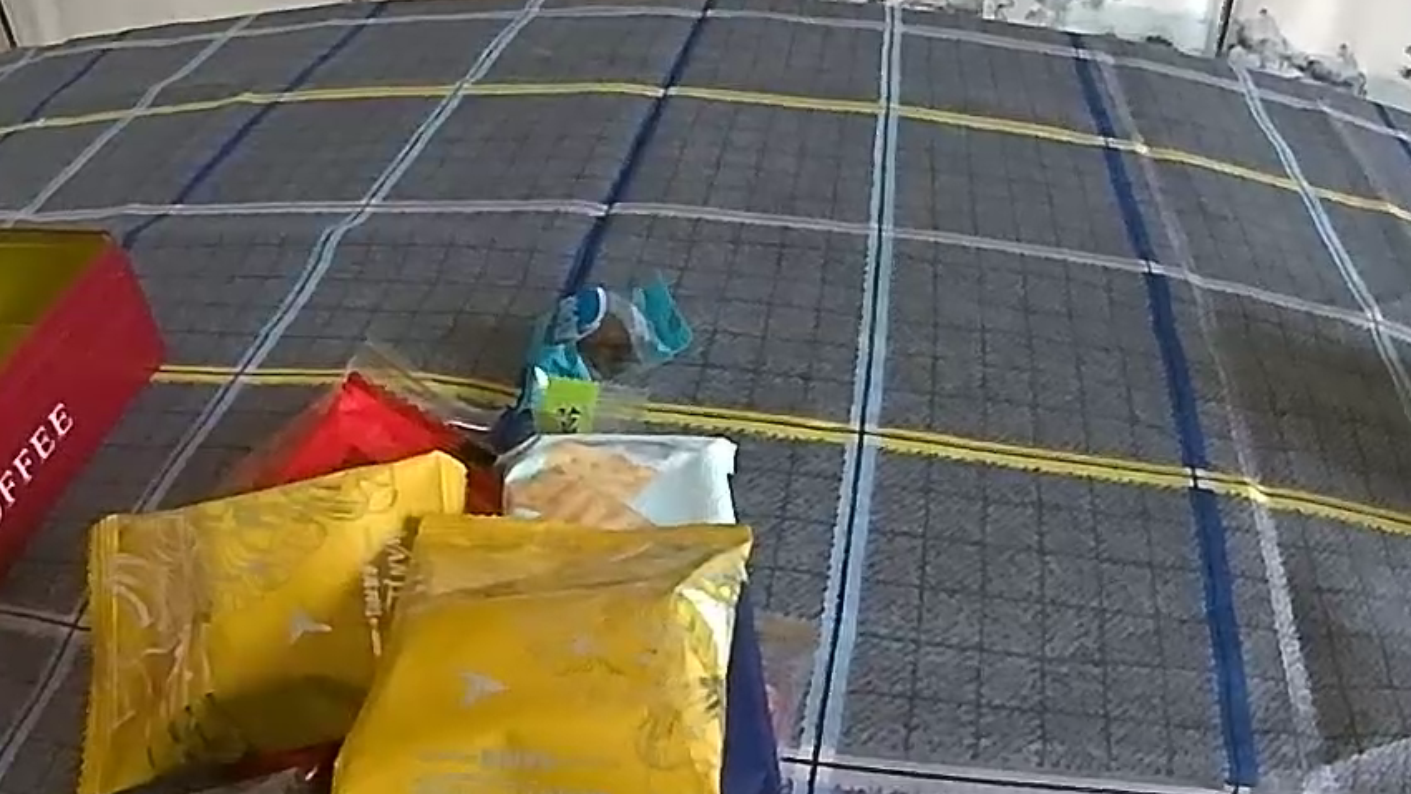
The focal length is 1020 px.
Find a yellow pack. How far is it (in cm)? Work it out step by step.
Pixel: (535, 751)
Edges: (355, 722), (720, 734)
Apparent size = √((720 − 355)² + (734 − 722)²) = 365 px
Actual size ≈ 6.2 cm
Depth = focal length × actual size ÷ apparent size = 1020 × 6.2 ÷ 365 = 17.3 cm
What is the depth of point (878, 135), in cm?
40.8
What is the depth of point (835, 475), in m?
0.281
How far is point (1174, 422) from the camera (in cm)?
28.7
